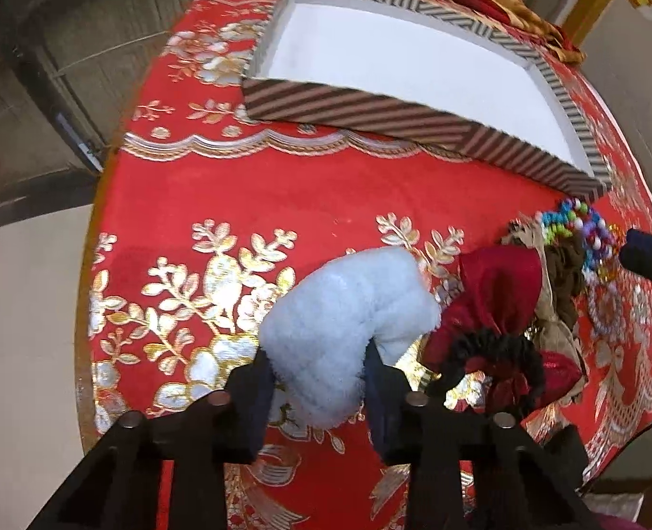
> What's the depth to the surface at (468, 390) in mm? Reply in plain English.
Maybe 142 mm.
> Which one is more distant from the lens: the surface at (420, 302) or the surface at (357, 243)? Reply in plain English.
The surface at (357, 243) is further.
> Tell me the distance between the camera and the surface at (298, 420). Give it in mm. Reply in plain English.
I'd say 129 mm.
> What depth does the camera see the surface at (361, 521) at in mm? Reply in plain English.
Looks like 114 mm.
> How far back from the lens is the surface at (342, 478) in mm? Reply in plain English.
It's about 122 mm away.
> Measure the surface at (468, 390) to the surface at (450, 404), straight line. Give it in mm. Reply in plain English.
Best guess: 14 mm.
> What depth does the camera see the surface at (450, 404) at in mm? Reply in plain English.
Close to 139 mm.
